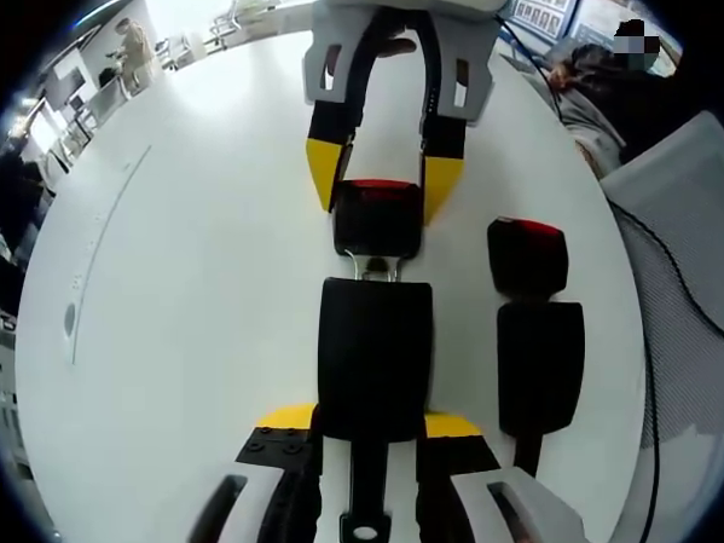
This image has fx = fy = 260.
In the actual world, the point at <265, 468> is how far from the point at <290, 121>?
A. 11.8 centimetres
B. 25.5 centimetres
B

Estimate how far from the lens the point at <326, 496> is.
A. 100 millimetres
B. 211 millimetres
A

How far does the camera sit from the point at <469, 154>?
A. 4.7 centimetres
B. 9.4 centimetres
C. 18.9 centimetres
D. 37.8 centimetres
C

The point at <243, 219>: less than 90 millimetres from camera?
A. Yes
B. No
B

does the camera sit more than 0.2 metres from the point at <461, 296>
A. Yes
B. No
B

